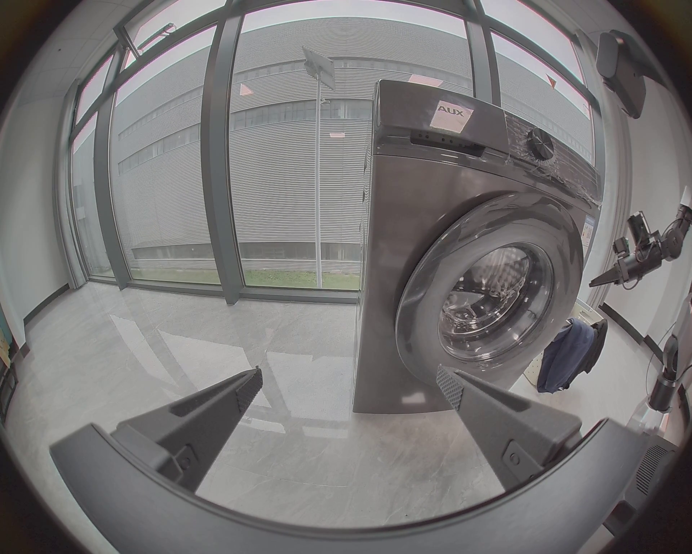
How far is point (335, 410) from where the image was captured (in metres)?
0.563

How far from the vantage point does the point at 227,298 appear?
1095mm

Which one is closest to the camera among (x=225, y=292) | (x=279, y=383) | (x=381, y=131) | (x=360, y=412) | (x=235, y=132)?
(x=381, y=131)

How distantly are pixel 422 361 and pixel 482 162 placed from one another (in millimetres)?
394

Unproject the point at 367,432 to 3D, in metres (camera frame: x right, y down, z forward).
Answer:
(0.069, 0.498, 0.493)

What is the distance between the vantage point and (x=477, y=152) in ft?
0.708

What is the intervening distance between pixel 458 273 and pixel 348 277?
0.905 meters

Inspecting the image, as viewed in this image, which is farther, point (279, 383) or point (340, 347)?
point (340, 347)

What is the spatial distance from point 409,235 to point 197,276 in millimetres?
1509

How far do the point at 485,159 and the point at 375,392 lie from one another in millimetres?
581

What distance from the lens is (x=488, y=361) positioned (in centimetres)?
38.2

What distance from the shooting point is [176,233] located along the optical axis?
3.406 ft

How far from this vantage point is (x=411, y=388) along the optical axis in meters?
0.460

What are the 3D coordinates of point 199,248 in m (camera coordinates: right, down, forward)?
(-1.007, -0.194, 1.089)

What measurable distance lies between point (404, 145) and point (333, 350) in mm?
806

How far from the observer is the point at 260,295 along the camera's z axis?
1.169 m

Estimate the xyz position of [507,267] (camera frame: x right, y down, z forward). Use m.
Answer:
(0.336, -0.020, 0.317)

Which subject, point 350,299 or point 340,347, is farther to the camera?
point 350,299

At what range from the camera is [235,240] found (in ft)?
3.550

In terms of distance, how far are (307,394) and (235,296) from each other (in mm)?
838

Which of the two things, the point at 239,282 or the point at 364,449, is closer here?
the point at 364,449

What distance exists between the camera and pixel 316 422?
523 mm

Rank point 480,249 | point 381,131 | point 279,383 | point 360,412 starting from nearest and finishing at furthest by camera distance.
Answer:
1. point 381,131
2. point 480,249
3. point 360,412
4. point 279,383
